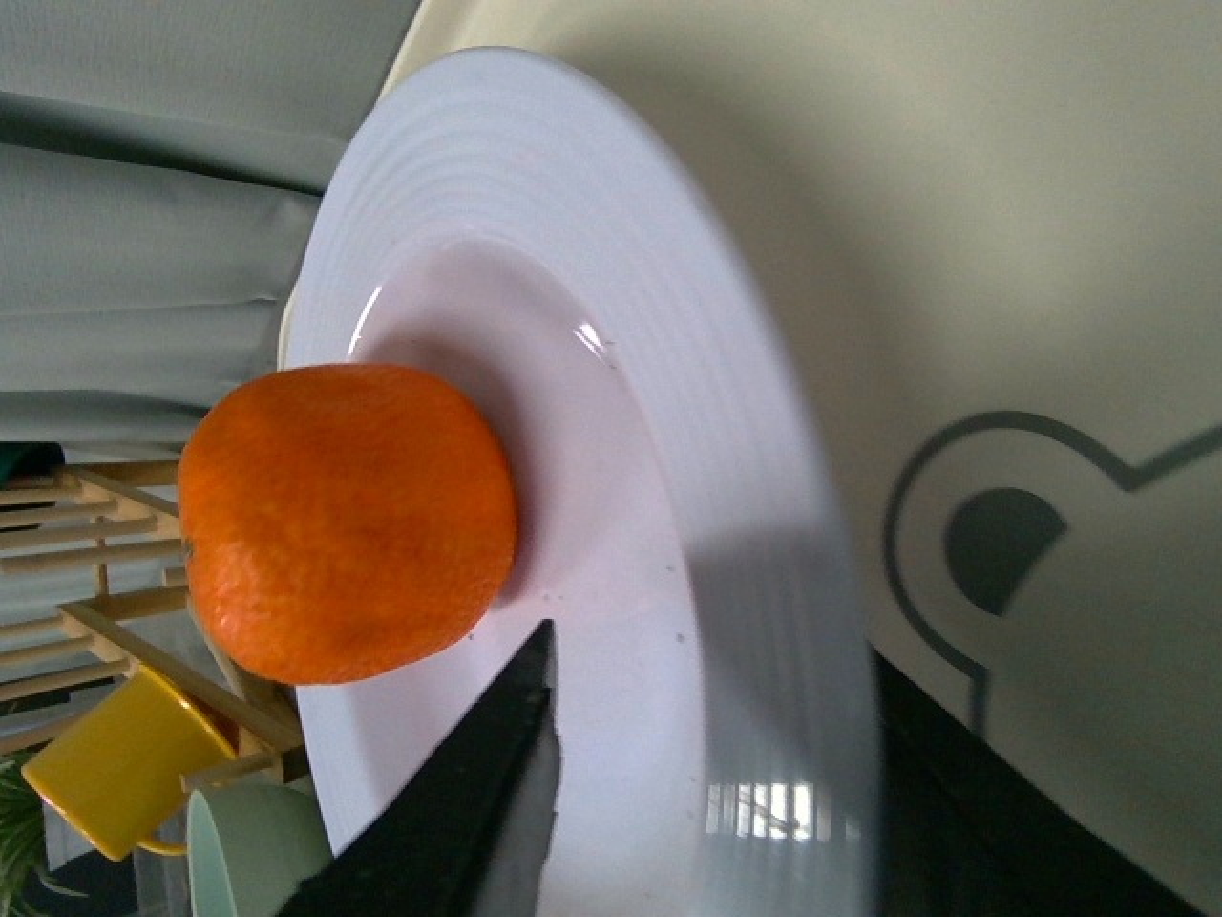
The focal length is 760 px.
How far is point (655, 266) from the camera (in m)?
0.097
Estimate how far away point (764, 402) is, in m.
0.085
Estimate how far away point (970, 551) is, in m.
0.095
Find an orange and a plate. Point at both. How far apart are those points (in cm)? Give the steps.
Orange: pixel (350, 514), depth ~ 14.4 cm
Plate: pixel (516, 243), depth ~ 13.6 cm
Difference across the image ~ 5.9 cm
Depth difference = 14.4 - 13.6 = 0.8 cm
Straight-line distance = sqrt(difference across the image**2 + depth difference**2) = sqrt(5.9**2 + 0.8**2) = 6.0 cm
